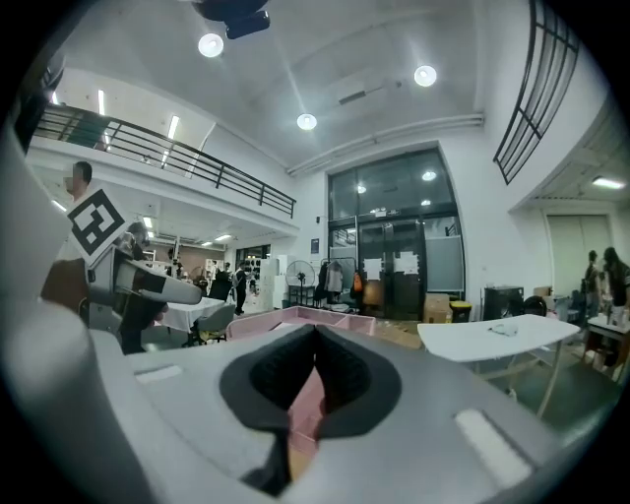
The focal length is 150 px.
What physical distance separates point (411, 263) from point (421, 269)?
10.41 inches

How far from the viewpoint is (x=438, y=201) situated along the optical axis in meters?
2.945

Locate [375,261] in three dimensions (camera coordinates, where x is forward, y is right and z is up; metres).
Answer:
(3.615, 1.459, -0.236)

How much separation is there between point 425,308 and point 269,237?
17.168ft

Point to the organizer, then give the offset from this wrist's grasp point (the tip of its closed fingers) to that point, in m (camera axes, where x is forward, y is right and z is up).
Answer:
(330, 318), offset (0.402, 0.052, -0.187)

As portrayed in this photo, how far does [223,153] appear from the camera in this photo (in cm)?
306.5

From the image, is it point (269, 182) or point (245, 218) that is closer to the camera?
point (245, 218)

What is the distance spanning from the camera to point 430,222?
301.7 cm

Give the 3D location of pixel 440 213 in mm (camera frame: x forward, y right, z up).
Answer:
(2859, 2888, 919)

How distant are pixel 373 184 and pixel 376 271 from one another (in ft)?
8.109

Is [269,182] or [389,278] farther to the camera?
[269,182]

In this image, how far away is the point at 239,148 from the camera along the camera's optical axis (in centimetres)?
342.4

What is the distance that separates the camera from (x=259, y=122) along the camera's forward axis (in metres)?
3.109

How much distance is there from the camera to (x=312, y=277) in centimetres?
405.6

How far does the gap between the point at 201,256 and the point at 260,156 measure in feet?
16.929

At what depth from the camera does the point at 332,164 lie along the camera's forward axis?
174.09 inches

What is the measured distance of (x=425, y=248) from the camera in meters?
3.003

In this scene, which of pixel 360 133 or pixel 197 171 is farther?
pixel 360 133
